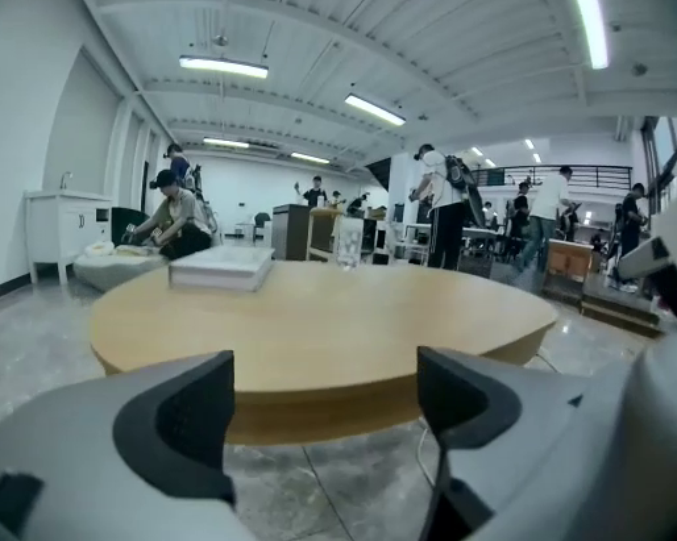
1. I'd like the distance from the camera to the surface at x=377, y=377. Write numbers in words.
One hundred sixty-one millimetres
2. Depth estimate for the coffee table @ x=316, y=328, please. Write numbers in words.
Two hundred thirty-three millimetres
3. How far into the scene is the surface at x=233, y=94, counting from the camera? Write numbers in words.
Two thousand three hundred seventy-two millimetres
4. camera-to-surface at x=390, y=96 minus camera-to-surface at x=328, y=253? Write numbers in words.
One thousand two hundred eighty-four millimetres
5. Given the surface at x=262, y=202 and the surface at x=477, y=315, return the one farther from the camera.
The surface at x=262, y=202
